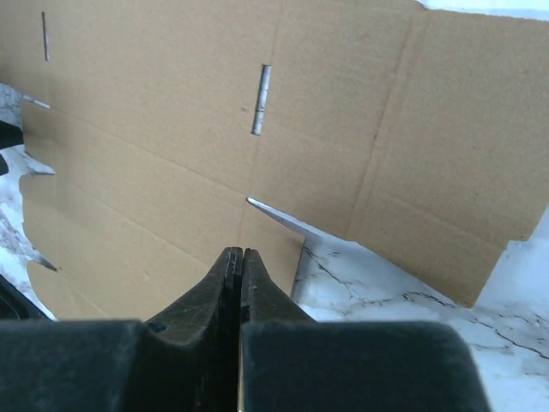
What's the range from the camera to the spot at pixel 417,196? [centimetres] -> 13.8 cm
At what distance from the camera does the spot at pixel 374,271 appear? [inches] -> 6.1 in
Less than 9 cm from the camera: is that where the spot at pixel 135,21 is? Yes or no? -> No
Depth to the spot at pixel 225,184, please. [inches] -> 7.3 in
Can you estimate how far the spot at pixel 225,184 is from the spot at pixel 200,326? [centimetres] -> 12.1 cm
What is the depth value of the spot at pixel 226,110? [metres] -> 0.174 m
